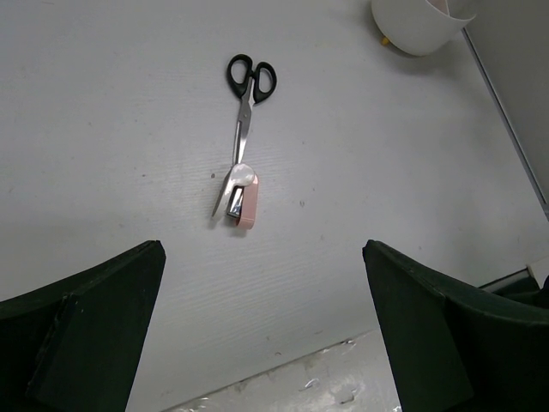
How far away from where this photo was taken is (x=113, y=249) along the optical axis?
30.4cm

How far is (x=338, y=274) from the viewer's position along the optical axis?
0.385 metres

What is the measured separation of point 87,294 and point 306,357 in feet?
0.962

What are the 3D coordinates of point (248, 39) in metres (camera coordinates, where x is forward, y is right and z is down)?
(0.441, -0.038, -0.227)

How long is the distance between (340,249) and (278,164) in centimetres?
12.5

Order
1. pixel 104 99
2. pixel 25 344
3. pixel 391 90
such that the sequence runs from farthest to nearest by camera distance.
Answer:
pixel 391 90 > pixel 104 99 > pixel 25 344

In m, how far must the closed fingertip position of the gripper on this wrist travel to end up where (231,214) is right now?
0.193

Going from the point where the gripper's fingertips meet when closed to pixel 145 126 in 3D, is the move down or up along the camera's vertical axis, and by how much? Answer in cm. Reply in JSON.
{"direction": "up", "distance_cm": 10.5}

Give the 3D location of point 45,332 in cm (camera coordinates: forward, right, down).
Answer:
(7.4, -5.2, 2.7)

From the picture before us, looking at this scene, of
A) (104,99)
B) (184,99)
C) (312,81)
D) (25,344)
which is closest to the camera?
(25,344)

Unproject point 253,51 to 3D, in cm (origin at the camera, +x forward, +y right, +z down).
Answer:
(43.7, -3.1, -20.8)

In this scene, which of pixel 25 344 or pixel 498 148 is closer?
pixel 25 344

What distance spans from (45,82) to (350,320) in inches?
15.70

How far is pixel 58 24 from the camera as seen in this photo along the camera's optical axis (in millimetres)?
349

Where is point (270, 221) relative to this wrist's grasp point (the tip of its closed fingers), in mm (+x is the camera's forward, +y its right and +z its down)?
(224, -1, -5)

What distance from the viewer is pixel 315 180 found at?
413 millimetres

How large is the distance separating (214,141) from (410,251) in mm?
284

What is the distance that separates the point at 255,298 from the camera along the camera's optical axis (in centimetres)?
34.1

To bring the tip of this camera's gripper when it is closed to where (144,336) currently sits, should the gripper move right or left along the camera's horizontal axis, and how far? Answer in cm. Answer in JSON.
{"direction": "left", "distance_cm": 4.5}

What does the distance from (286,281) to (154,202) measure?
15.9cm

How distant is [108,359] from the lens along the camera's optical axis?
101 millimetres

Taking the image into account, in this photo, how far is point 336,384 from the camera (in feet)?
1.128

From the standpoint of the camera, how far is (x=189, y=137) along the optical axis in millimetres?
366

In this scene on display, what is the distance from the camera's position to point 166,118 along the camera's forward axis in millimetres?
363

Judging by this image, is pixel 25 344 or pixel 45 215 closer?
pixel 25 344

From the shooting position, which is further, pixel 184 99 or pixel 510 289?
pixel 510 289

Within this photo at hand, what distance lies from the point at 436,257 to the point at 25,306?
46.5 centimetres
